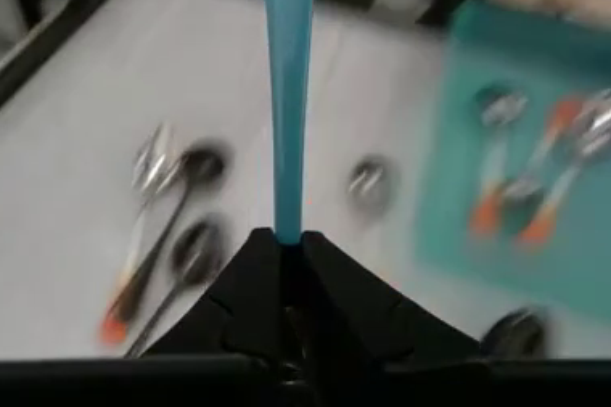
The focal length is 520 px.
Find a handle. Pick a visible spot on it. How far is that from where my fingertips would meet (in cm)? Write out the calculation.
Where the fingertips would meet: at (288, 255), depth ≈ 11.0 cm
Handle: at (126, 306), depth ≈ 35.1 cm
Ahead = object depth - fingertip depth = 35.1 - 11.0 = 24.1 cm
Right of the fingertips ≈ -8.7 cm
Down from the fingertips ≈ 7.7 cm
Total distance = √(ahead² + right² + down²) = √(24.1² + (-8.7)² + 7.7²) = 26.8 cm
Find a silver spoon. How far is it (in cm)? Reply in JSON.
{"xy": [597, 129], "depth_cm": 43.1}
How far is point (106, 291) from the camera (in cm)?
36.1
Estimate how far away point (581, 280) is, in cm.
36.7
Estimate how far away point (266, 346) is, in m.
0.061
